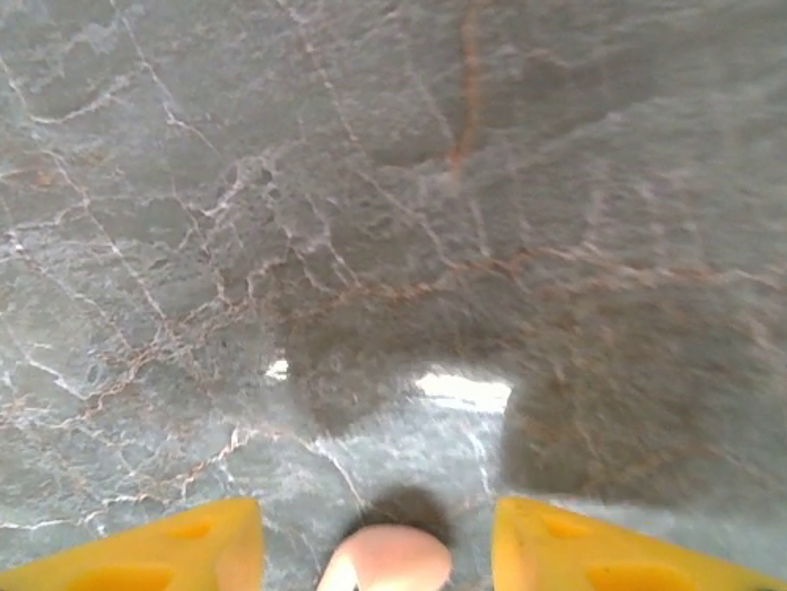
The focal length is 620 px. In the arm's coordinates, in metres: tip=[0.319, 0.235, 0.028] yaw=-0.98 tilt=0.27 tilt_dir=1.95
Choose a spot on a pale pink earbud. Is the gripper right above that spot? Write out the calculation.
Pale pink earbud: at (397, 566)
Spot straight below the gripper: (396, 471)
Offset right in the image ≈ 0.002 m
Offset up in the image ≈ -0.017 m
Image right, in the arm's axes = (cos(yaw), sin(yaw)) = (cos(-0.98), sin(-0.98)) = (0.557, -0.830)
Image up, in the arm's axes = (-sin(yaw), cos(yaw)) = (0.830, 0.557)
Move = offset right × image right + offset up × image up = 0.002 × (0.557, -0.830) + (-0.017) × (0.830, 0.557) = (-0.013, -0.011) m
Target = tip + move = (0.319, 0.235) + (-0.013, -0.011) = (0.306, 0.224) m
Distance to move = √((-0.013)² + (-0.011)²) = 0.017 m
Lined up (within 0.02 m)? 0.017 < 0.02, so yes
